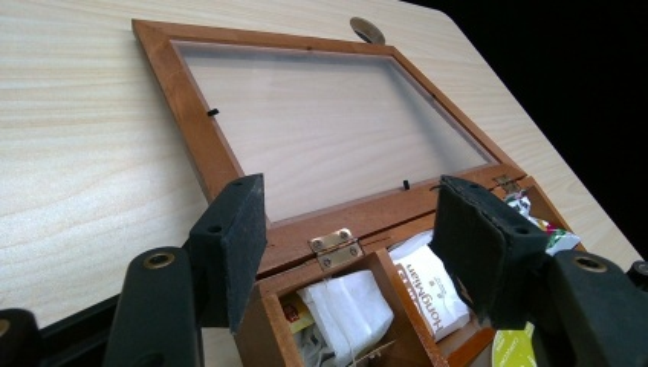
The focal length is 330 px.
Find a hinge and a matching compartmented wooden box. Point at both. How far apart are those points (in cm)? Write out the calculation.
Hinge: at (336, 248), depth ≈ 15.3 cm
Matching compartmented wooden box: at (311, 110), depth ≈ 27.1 cm
Offset in the image plane ≈ 9.1 cm
Depth offset = 27.1 - 15.3 = 11.8 cm
Total distance = √(offset in the image plane² + depth offset²) = √(9.1² + 11.8²) = 14.9 cm
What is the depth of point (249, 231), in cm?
8.7
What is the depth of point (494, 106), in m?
0.457
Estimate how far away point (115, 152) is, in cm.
17.9
